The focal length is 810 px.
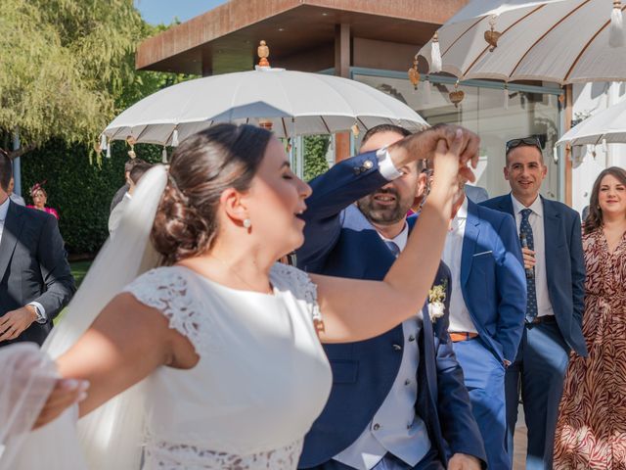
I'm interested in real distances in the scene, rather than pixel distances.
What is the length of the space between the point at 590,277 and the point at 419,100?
6.44 metres

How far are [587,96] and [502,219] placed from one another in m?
9.85

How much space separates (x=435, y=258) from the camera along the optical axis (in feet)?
7.51

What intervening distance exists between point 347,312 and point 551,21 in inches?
135

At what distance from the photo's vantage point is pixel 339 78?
23.8 feet

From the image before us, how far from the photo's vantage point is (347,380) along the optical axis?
2.71m

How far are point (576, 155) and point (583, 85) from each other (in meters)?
1.20

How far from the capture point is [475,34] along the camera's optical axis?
17.9 feet

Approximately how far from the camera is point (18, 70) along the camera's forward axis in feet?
57.7

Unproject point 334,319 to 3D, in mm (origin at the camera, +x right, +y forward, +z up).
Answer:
(58, 2252, -234)

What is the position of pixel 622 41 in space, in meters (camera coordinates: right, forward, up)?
(1.54, 4.05, 0.96)

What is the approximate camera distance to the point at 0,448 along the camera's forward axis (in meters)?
1.50

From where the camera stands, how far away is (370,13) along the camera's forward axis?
11.1 meters

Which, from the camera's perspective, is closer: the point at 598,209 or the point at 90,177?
the point at 598,209

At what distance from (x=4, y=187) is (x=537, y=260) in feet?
11.7

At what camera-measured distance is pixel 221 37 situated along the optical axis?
12.8m

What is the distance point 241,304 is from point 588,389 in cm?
528

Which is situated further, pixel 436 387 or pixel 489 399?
pixel 489 399

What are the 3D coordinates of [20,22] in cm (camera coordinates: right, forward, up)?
(-647, 1795, 470)

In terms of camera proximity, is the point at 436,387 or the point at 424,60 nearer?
the point at 436,387

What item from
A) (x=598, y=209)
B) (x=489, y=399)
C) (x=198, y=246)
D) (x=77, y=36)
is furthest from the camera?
(x=77, y=36)

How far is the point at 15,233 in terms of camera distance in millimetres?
4883

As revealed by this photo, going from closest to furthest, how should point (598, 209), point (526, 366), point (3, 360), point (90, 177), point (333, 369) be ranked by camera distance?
point (3, 360)
point (333, 369)
point (526, 366)
point (598, 209)
point (90, 177)
